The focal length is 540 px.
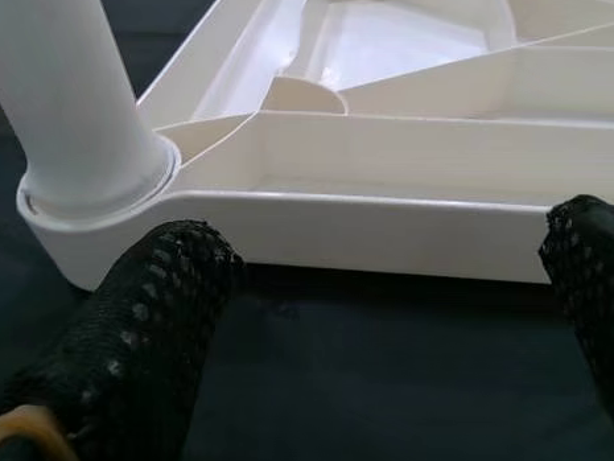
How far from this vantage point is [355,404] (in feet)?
0.475

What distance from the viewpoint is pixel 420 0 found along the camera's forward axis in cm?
32.8

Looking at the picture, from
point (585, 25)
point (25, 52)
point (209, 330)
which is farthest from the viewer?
point (585, 25)

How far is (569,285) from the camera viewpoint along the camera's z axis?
88mm

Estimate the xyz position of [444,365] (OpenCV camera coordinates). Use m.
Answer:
(0.038, 0.037, 0.148)

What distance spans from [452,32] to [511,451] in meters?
0.245

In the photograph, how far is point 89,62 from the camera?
0.134 meters

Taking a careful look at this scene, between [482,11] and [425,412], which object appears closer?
[425,412]

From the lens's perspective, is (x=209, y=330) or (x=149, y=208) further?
(x=149, y=208)

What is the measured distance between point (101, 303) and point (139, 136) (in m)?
0.094

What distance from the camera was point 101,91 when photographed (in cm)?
14.0

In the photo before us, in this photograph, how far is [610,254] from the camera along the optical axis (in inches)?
3.02

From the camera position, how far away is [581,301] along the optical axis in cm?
8.4

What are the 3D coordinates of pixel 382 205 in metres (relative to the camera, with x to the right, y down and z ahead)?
(0.021, -0.007, 0.148)

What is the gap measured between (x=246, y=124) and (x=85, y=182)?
0.190ft

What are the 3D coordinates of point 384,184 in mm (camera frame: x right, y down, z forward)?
(28, -17, 194)

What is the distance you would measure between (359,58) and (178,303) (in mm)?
236

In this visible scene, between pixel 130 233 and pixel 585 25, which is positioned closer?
pixel 130 233

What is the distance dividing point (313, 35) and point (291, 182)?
0.439 feet

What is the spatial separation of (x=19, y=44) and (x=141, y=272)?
8.1 cm

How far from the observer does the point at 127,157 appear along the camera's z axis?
0.152 metres

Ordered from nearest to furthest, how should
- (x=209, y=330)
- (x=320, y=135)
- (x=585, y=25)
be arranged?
(x=209, y=330) → (x=320, y=135) → (x=585, y=25)

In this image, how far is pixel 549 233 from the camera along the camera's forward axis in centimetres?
9.6
